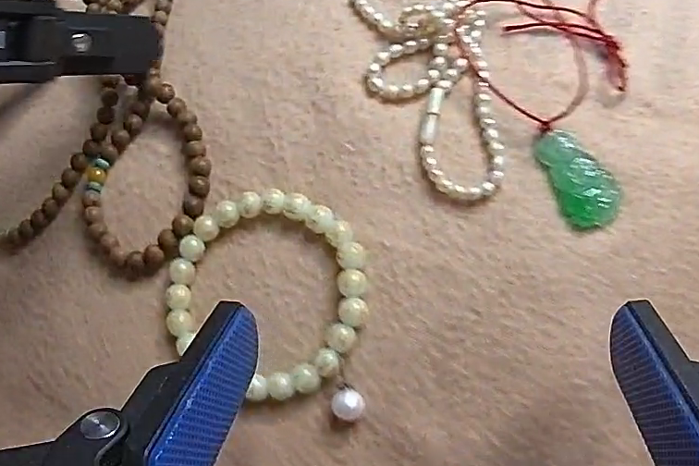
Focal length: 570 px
If the camera pans left, will the green jade pendant drift toward the middle of the frame?
Options: no | yes
no
Which side of the frame should the arm head for if it wants to touch the green jade pendant: left or right?
Options: left | right
right
